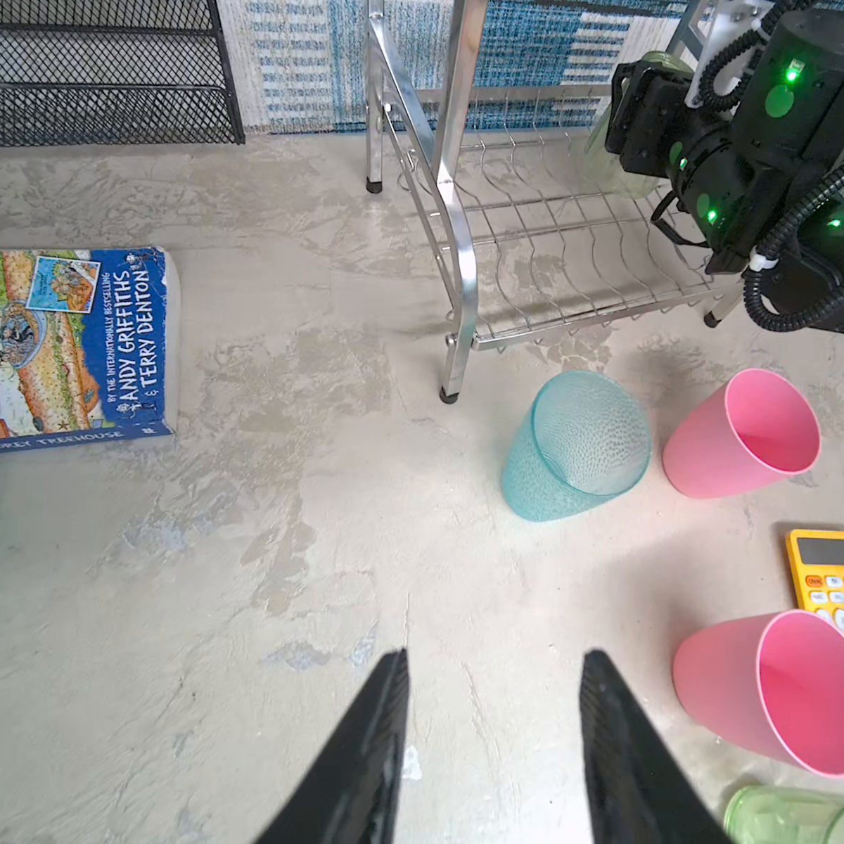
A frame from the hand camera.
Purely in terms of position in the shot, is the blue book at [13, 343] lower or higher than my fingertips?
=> higher
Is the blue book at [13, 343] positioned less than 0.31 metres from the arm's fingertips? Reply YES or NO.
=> NO
